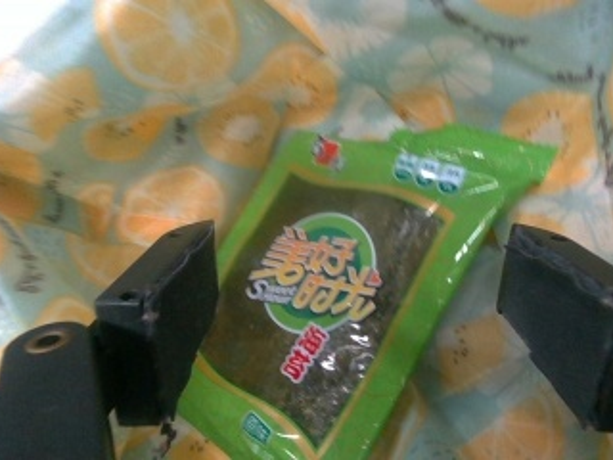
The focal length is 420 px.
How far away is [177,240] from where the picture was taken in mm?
95

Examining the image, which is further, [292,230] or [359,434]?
[292,230]

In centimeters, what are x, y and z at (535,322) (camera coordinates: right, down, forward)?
(4.9, 2.0, 8.8)

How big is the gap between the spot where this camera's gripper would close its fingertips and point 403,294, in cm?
4.3

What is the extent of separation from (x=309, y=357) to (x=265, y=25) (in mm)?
126

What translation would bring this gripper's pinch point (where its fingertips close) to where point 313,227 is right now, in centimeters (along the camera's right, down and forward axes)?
(-0.9, -0.8, 6.4)

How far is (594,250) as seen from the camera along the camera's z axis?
0.12 m

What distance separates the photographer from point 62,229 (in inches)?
6.55

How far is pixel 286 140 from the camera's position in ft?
0.72

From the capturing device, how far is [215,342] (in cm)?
17.2

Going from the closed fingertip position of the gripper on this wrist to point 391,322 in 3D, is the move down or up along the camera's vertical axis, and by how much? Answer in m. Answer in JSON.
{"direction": "down", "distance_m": 0.026}

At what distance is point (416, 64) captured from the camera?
0.494ft

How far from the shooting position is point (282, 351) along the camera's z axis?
156 mm

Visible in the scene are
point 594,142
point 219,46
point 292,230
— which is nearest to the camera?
point 594,142

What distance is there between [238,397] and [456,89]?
0.478ft

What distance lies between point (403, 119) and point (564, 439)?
0.14 meters

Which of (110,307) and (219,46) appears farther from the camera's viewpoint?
(219,46)

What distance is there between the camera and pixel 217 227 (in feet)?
0.63

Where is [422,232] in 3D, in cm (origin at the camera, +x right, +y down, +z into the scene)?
(4.2, 0.1, 15.0)

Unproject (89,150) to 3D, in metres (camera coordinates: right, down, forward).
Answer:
(-0.087, -0.032, 0.168)

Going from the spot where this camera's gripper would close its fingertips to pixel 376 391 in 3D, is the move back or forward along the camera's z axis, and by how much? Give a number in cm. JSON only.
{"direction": "forward", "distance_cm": 2.3}

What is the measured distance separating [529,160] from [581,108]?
2.2 centimetres

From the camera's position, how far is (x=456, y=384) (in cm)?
13.5

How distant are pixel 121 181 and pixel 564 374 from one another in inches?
7.08

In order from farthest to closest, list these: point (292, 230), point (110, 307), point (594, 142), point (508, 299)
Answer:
point (292, 230), point (594, 142), point (508, 299), point (110, 307)

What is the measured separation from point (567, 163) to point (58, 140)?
0.17m

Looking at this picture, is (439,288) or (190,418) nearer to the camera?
(439,288)
